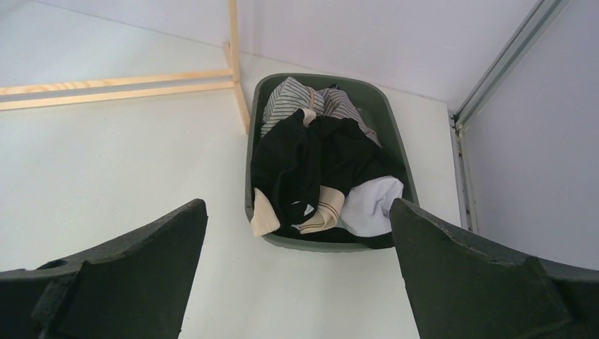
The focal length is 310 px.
Need depth of the grey-and-white striped cloth seen at <289, 99> from the camera. Use m. Format: JSON
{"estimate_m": 0.477}
Determine whether the point at <453, 83> or the point at <167, 220> is closer to the camera. Format: JSON
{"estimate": "point at <167, 220>"}
The point at <199, 306> to the grey-and-white striped cloth seen at <289, 99>, how far (m)? Format: JSON
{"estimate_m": 0.317}
how far away is the point at <536, 221> from the camera in this shot
Use m. Format: JSON
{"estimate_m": 0.431}
